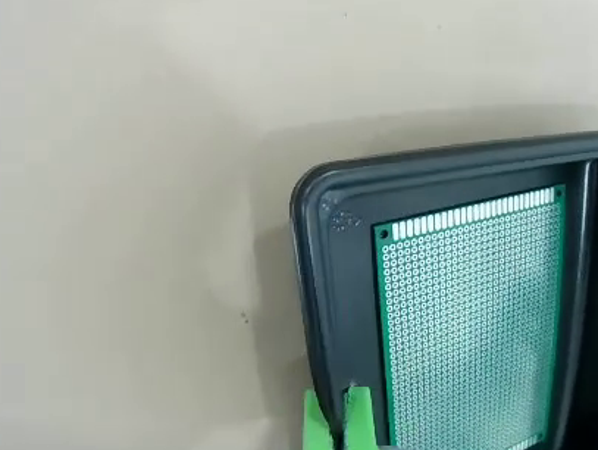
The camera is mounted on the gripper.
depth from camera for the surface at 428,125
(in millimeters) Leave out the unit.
149
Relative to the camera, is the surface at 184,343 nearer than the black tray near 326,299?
No.
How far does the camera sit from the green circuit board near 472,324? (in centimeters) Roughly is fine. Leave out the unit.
16
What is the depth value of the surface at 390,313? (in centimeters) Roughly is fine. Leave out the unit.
15
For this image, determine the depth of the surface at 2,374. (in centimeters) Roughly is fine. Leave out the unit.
13
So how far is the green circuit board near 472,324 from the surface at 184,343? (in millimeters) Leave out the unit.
91
